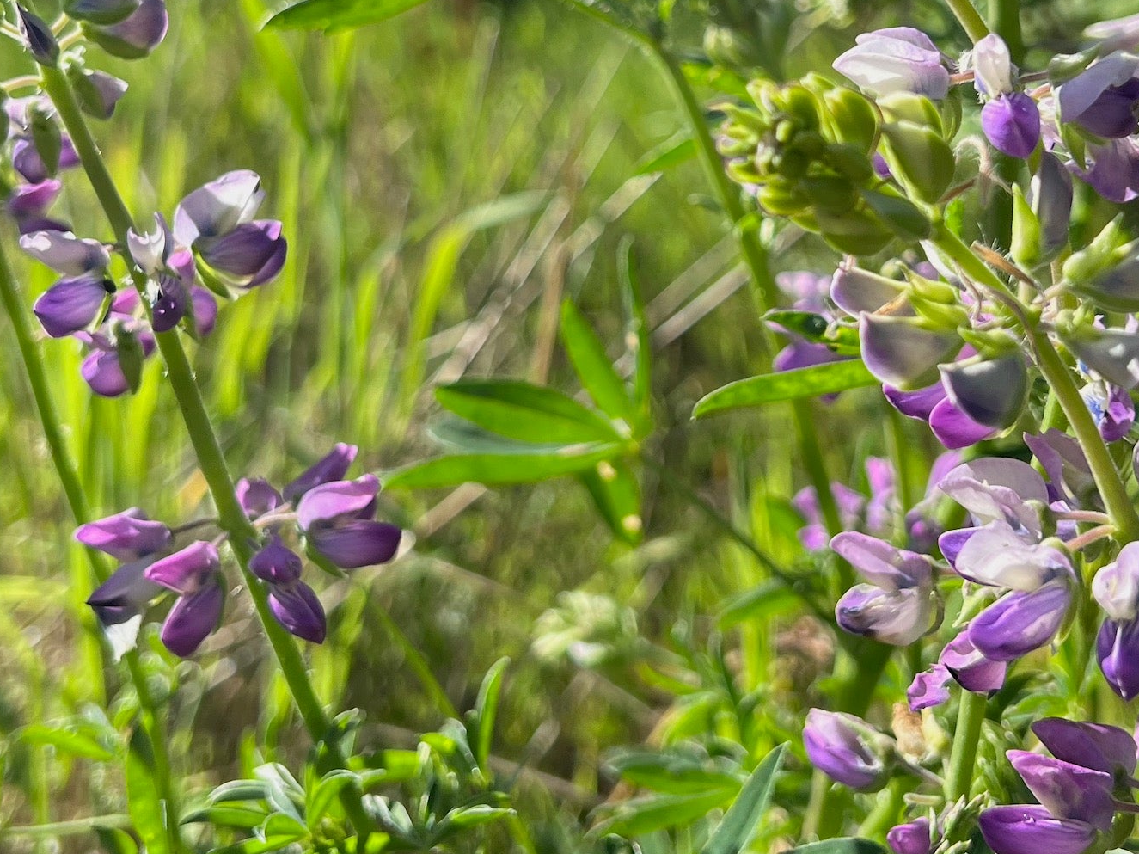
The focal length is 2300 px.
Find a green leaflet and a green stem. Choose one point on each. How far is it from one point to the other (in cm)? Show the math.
Green leaflet: at (786, 387), depth ≈ 28.2 cm
Green stem: at (241, 551), depth ≈ 29.0 cm
Difference in the image plane ≈ 7.1 cm
Depth difference = 29.0 - 28.2 = 0.8 cm
Distance = sqrt(difference in the image plane^2 + depth difference^2) = sqrt(7.1^2 + 0.8^2) = 7.1 cm
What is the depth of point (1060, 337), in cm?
22.9
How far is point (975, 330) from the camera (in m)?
0.228
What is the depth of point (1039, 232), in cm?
23.3
